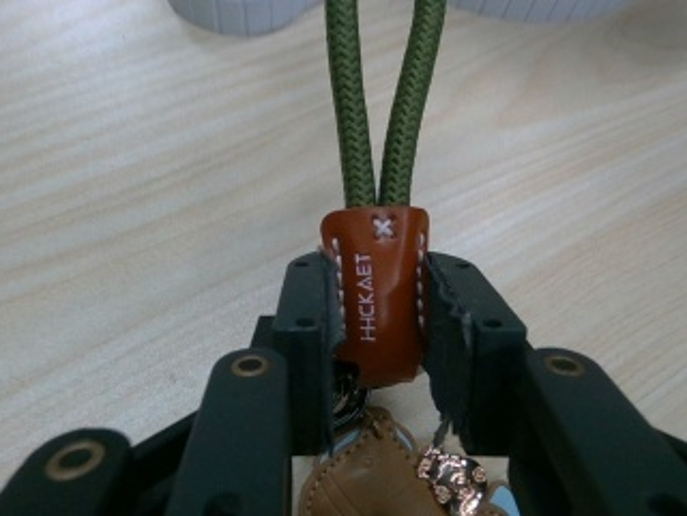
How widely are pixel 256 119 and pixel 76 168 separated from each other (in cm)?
6.0

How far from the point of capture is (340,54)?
9.3 centimetres

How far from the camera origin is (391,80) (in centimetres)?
17.1

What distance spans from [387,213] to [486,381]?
0.04m

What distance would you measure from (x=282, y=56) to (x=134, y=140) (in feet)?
0.20

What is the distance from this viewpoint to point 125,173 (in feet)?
0.49

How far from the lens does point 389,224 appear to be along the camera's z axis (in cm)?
8.8

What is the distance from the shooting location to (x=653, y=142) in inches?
6.65

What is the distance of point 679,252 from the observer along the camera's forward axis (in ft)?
0.50

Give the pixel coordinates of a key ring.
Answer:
(374, 302)

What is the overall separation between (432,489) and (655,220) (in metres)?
0.12

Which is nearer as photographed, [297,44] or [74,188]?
[74,188]

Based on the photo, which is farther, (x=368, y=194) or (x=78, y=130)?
(x=78, y=130)

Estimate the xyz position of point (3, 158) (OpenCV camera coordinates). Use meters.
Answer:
(-0.109, -0.032, 0.148)

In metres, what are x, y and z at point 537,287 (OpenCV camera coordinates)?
(0.060, 0.009, 0.143)

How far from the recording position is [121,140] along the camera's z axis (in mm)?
153

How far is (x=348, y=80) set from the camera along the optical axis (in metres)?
0.09
